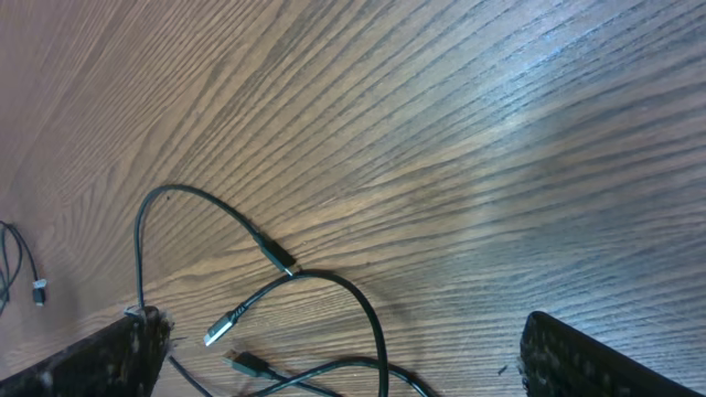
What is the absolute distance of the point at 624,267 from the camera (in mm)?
154

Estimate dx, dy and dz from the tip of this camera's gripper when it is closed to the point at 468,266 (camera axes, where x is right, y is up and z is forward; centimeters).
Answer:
(6.3, -0.2, 9.5)

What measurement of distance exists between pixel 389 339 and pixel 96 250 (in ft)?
1.163

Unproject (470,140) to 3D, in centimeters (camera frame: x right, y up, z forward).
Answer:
(5.9, 2.7, 17.4)

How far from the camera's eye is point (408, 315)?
214 millimetres

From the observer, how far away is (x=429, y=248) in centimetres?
19.8

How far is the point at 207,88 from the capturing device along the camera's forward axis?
0.254 metres

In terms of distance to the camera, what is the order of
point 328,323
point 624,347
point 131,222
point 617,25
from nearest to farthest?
point 617,25 → point 624,347 → point 328,323 → point 131,222

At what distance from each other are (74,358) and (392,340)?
187mm

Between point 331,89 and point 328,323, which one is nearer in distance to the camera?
point 331,89

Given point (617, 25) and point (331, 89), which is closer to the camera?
point (617, 25)

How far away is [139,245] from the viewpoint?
34.6cm

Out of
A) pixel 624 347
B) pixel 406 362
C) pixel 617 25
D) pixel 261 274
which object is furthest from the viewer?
pixel 261 274

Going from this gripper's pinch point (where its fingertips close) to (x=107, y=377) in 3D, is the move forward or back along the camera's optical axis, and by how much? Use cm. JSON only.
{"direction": "back", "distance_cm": 2.5}

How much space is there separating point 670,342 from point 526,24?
15.0 centimetres

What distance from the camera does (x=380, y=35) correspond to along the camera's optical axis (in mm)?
185

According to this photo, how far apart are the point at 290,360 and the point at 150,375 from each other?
21.0 centimetres

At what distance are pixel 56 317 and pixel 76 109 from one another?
13.23 inches

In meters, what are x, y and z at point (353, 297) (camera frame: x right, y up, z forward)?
(0.003, -0.065, 0.232)

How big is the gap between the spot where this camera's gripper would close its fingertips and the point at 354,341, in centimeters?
15.8

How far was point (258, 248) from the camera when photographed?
26.6 centimetres

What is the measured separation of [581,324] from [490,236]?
0.058m

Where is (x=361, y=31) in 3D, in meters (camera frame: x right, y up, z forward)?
(0.006, 0.088, 0.189)

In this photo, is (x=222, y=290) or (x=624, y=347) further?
(x=222, y=290)

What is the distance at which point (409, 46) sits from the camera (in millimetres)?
178

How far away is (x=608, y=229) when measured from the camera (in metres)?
0.154

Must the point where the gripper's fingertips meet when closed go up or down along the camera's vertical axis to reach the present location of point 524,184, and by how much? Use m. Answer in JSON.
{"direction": "up", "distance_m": 0.040}
